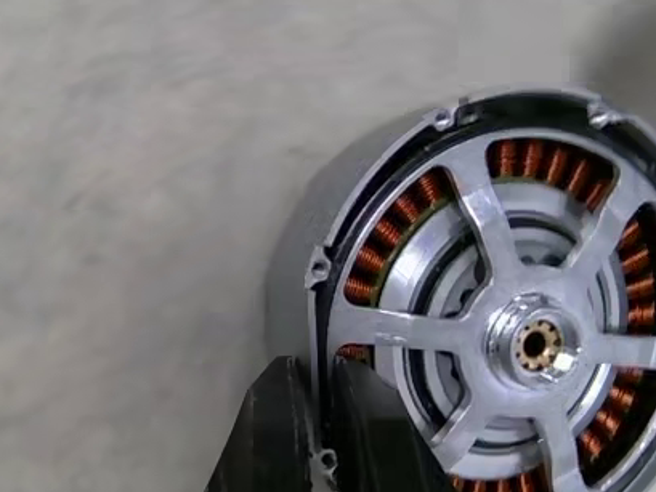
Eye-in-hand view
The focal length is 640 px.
Seen from the camera, the surface at (x=570, y=489) lies at a depth of 11.5 cm.
The distance between the lens and the spoked rotor @ (x=528, y=345) is 11.1 cm.
The camera's distance to the motor housing @ (x=382, y=247) comes out to 10.7 cm.
The camera is separated from the surface at (x=613, y=129) by 11.9 cm.
The surface at (x=85, y=366) has a depth from the camera of 11.1 cm.
The camera's distance to the surface at (x=489, y=350) comes out to 10.7 cm.
The range from the camera to the surface at (x=132, y=270) is 11.5 cm.
Relative to the camera, the surface at (x=653, y=467) sits at a depth of 12.2 cm.
